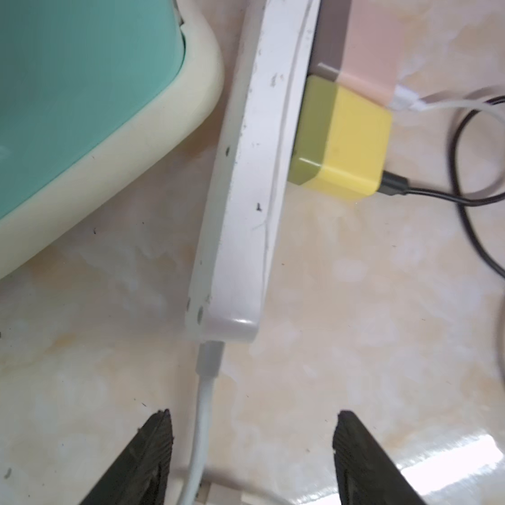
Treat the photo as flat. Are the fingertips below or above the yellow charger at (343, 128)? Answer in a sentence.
The fingertips appear below the yellow charger at (343, 128) in the photo.

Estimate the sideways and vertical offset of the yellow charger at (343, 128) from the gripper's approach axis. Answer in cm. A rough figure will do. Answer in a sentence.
The in-plane displacement from the gripper axis to the yellow charger at (343, 128) amounts to 4 cm to the right and 8 cm up.

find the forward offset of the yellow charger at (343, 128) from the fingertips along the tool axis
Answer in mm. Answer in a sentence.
The remaining forward travel before the fingers are even with the yellow charger at (343, 128) is 83 mm.

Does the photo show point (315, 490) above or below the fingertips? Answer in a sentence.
In the photo, point (315, 490) is below the fingertips.

